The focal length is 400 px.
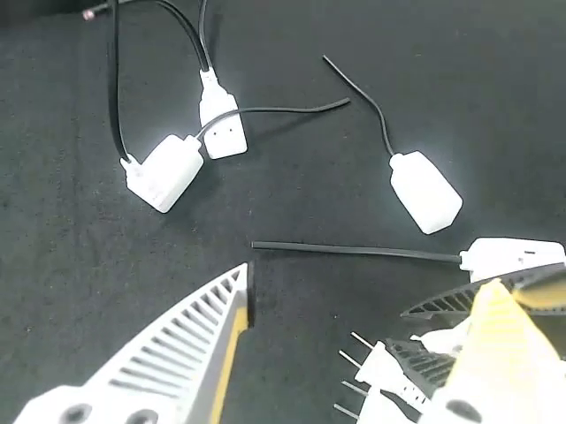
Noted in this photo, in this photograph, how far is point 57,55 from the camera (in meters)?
0.371

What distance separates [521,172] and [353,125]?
122mm

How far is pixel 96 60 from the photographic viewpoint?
1.195ft

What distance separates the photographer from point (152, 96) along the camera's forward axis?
33.9 centimetres

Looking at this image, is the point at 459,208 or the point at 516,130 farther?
the point at 516,130

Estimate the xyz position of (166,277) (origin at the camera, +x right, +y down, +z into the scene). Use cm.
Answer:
(-6.9, 4.6, 26.0)

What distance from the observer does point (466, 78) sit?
330mm

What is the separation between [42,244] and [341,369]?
21.4cm

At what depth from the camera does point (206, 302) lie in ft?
0.355

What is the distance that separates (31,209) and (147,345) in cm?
25.1

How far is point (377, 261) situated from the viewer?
0.258 metres

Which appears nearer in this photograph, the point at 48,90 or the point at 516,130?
the point at 516,130

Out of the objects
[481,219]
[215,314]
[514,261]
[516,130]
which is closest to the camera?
[215,314]

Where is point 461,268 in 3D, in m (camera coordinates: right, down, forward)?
(0.114, 0.037, 0.246)

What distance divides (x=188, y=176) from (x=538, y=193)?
24.0cm

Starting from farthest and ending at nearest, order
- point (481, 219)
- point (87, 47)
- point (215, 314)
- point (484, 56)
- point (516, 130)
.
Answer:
point (87, 47) → point (484, 56) → point (516, 130) → point (481, 219) → point (215, 314)

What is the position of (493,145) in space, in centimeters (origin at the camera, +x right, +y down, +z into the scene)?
(16.1, -4.5, 29.7)

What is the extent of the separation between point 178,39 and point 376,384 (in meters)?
0.328

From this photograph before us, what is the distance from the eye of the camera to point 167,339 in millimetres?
91

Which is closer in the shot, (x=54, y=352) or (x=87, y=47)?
(x=54, y=352)

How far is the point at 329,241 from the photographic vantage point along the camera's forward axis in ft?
0.875

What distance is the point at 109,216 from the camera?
0.284 metres

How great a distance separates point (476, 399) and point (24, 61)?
431mm
